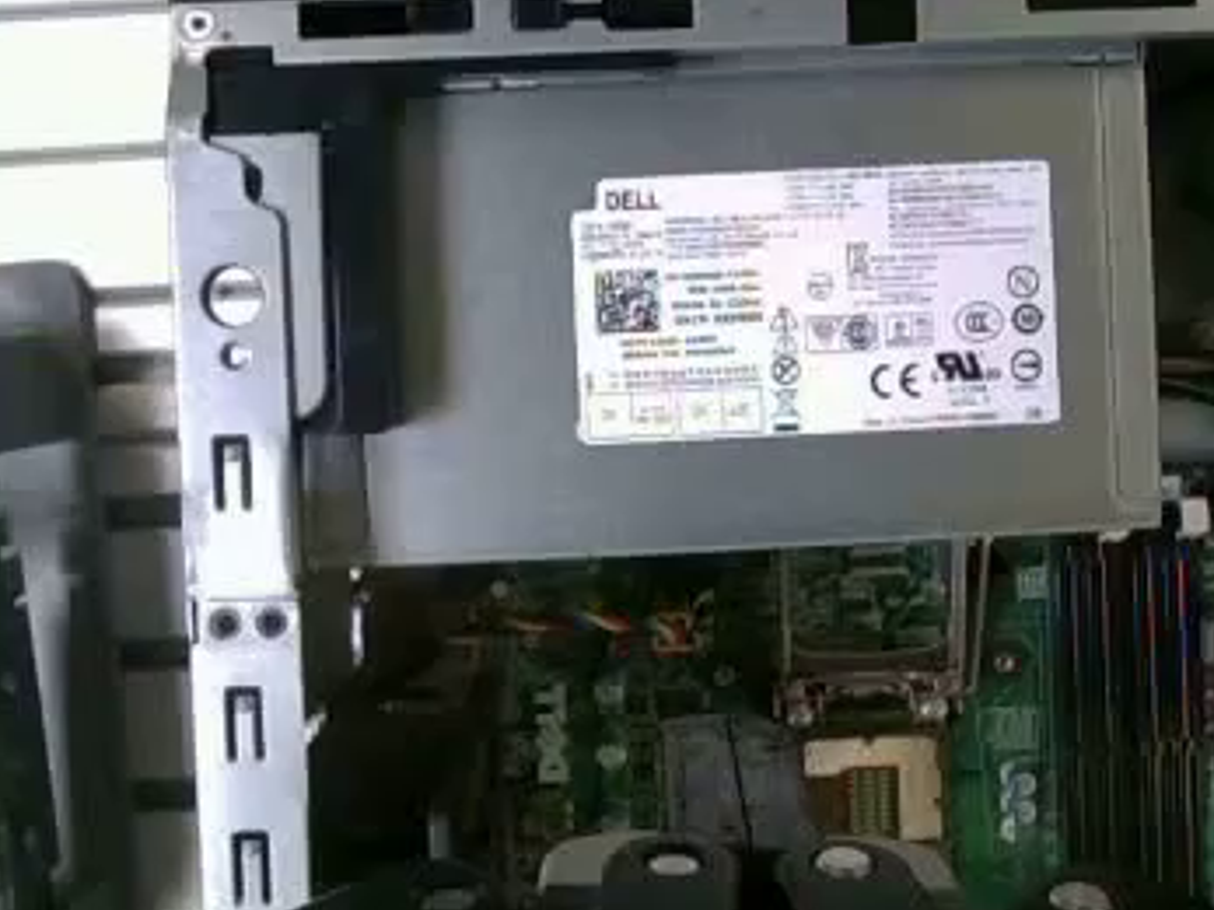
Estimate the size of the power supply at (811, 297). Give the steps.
True span ≈ 12.1 cm
Opposite edges: (399, 319), (1150, 279)
Apparent span = √((1150 - 399)² + (319 - 279)²) = 752 px
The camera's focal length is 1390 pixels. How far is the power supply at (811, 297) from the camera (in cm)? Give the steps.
Distance from the camera = focal length · true span / apparent span = 1390 · 12.1 / 752 = 22.4 cm
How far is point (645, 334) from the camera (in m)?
0.22
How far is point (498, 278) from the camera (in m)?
0.22
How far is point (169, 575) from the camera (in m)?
0.38
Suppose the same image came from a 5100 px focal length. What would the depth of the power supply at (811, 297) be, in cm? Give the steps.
Distance from the camera = focal length · true span / apparent span = 5100 · 12.1 / 752 = 82.1 cm
